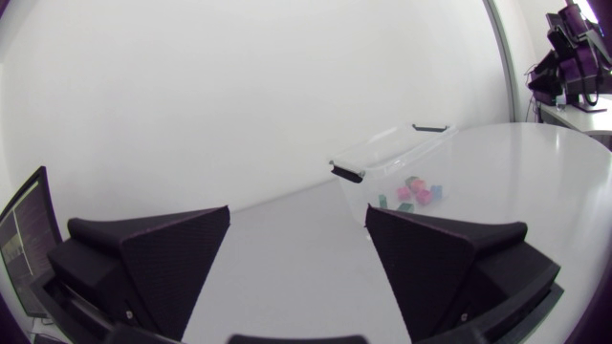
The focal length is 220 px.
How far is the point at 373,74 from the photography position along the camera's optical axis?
735mm

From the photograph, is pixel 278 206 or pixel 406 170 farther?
pixel 278 206

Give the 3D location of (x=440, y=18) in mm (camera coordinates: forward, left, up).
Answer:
(710, -685, 656)

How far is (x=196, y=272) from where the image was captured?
0.220ft

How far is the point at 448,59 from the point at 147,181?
1.41m

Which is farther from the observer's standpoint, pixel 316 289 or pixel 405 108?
pixel 405 108

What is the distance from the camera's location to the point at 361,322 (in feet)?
0.79

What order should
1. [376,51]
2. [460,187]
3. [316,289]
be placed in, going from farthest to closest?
[376,51], [460,187], [316,289]

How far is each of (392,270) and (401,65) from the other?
867 millimetres

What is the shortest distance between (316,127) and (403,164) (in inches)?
17.69

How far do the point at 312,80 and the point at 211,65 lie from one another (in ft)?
1.15

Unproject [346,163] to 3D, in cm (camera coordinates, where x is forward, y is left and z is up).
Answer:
(41.4, -9.7, -1.6)

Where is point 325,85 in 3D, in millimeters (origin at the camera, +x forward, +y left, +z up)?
(721, -99, 245)

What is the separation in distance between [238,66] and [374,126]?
0.54m

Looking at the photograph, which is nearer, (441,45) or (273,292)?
(273,292)

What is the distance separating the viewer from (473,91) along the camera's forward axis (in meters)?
0.82

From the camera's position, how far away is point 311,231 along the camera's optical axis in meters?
0.52

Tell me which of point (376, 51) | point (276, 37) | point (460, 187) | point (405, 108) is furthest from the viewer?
point (405, 108)

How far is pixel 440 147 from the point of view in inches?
15.02

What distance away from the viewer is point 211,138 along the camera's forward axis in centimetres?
70.7

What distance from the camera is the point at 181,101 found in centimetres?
66.1

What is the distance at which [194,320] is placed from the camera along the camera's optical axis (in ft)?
1.00

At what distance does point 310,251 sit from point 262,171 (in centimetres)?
37.9
